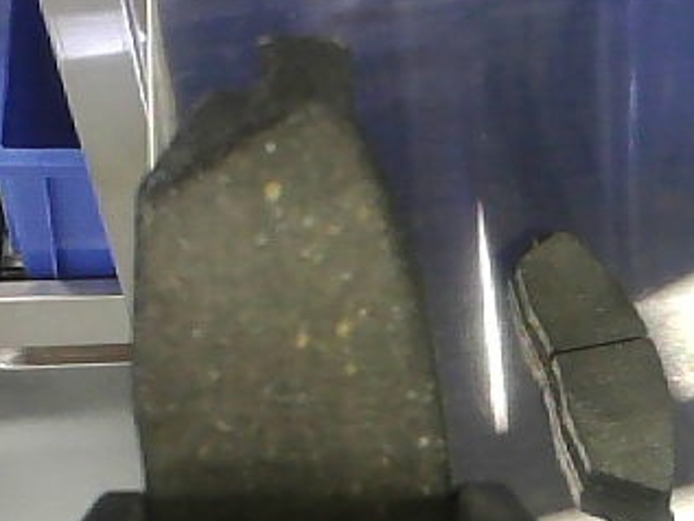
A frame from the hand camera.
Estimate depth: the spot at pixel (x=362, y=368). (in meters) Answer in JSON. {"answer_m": 0.112}
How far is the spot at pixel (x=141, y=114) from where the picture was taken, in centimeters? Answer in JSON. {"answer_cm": 68.4}
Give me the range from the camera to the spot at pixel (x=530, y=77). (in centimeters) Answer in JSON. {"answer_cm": 45.1}
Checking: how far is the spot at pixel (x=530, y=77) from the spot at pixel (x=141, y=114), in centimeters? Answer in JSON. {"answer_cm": 31.2}
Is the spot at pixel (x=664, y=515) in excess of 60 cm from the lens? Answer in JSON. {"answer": false}
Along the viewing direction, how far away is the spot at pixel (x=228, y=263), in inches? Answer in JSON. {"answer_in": 4.5}
